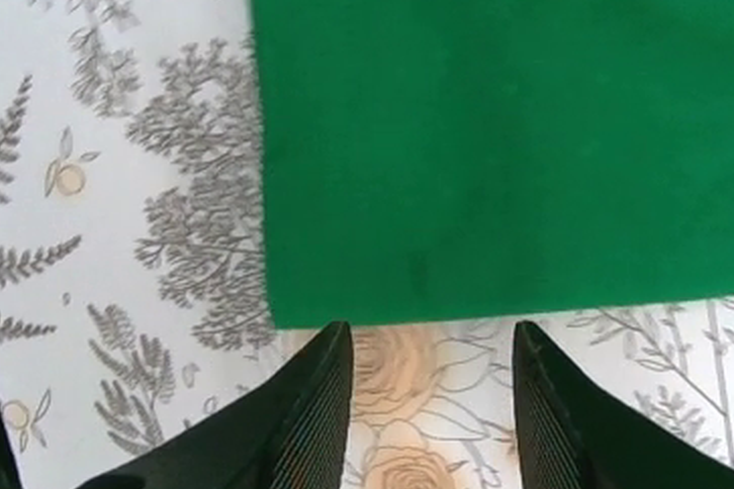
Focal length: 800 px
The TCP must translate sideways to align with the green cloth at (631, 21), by 0.045m right.
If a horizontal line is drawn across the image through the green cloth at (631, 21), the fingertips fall below it.
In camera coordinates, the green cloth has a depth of 0.178m.
